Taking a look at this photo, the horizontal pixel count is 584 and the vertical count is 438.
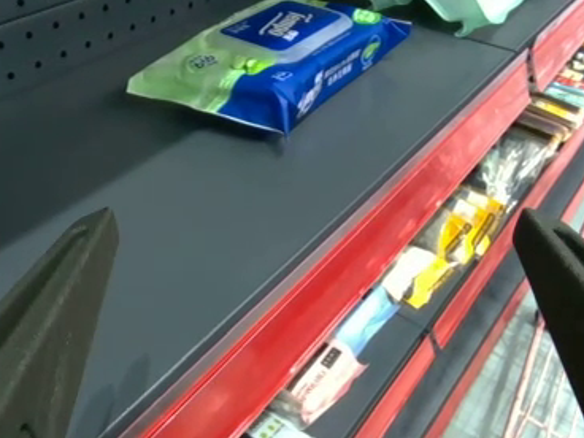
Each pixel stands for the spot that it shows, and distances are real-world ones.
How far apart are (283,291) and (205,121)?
172mm

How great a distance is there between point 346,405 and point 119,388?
1.677 feet

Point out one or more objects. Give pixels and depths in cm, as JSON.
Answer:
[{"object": "grey top shelf", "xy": [248, 224], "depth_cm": 29.6}]

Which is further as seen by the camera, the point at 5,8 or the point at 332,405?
the point at 332,405

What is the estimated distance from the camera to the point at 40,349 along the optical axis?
89mm

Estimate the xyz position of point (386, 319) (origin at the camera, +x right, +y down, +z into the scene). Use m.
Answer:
(0.142, 0.149, 0.761)

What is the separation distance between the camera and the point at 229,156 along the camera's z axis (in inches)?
13.72

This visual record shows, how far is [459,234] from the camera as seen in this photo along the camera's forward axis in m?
0.85

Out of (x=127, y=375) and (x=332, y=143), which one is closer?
(x=127, y=375)

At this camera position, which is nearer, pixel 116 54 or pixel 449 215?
pixel 116 54

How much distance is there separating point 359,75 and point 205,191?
0.624 feet

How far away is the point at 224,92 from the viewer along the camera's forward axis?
35.0 cm

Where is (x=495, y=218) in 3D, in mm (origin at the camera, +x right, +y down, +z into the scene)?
(350, -1, 885)

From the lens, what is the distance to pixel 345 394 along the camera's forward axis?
67.9cm

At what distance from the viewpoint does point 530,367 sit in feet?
3.86

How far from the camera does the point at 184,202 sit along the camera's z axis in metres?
0.31

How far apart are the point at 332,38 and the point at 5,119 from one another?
248mm

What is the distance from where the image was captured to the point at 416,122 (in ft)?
1.25
